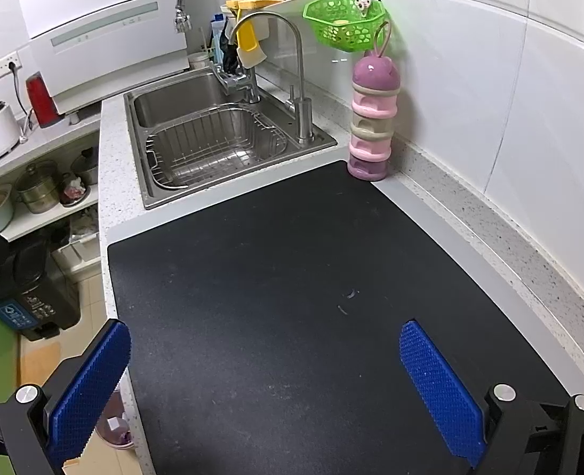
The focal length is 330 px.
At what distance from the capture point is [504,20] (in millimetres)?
268

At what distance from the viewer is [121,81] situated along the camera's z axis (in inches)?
39.08

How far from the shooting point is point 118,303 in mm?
398

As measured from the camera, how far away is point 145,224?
1.666ft

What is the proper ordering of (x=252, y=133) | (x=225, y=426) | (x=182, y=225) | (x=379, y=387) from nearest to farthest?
(x=225, y=426) < (x=379, y=387) < (x=182, y=225) < (x=252, y=133)

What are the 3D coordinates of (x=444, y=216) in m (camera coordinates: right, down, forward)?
(0.249, -0.032, 0.492)

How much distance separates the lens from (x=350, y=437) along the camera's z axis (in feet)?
0.923

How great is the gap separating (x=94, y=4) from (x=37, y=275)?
1060mm

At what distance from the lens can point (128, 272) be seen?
0.436 meters

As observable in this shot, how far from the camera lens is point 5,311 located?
3.323 feet

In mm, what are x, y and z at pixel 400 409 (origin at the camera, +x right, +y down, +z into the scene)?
(117, 180, 298)

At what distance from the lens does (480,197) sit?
430 mm

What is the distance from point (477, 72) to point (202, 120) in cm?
68.8

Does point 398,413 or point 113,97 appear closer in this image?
point 398,413

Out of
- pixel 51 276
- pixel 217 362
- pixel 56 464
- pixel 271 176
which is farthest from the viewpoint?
pixel 51 276

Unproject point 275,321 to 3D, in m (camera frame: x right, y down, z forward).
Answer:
(-0.019, 0.100, 0.381)

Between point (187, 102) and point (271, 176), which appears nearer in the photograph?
point (271, 176)

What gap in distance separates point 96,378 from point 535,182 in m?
0.469

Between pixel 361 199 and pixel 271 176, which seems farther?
pixel 271 176

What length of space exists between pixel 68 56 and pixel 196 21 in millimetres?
571

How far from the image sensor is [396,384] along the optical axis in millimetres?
319

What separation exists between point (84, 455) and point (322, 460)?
1.179m

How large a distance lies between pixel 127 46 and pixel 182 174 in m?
0.573
